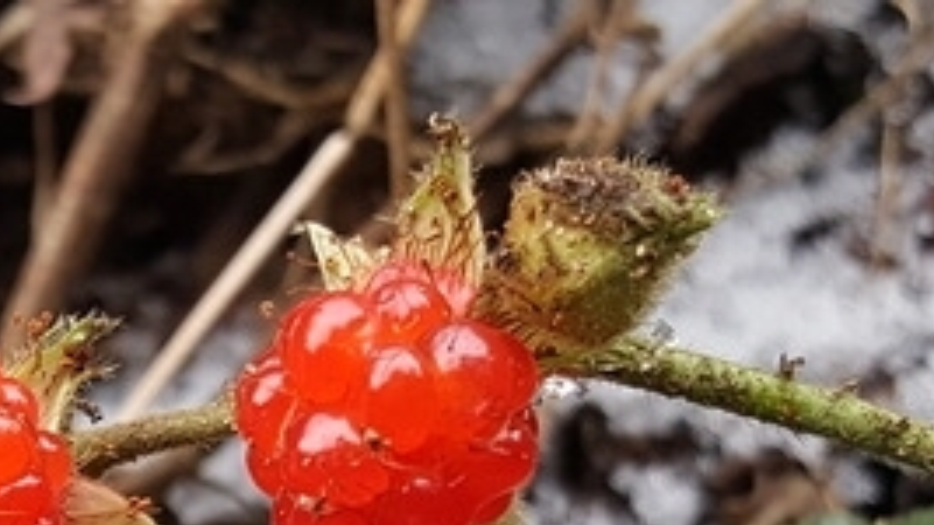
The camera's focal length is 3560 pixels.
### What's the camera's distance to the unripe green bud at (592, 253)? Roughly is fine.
Somewhere near 13 cm.

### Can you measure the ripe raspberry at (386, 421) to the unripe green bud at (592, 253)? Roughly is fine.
About 1 cm.

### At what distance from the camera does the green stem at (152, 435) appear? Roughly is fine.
14 cm, roughly.

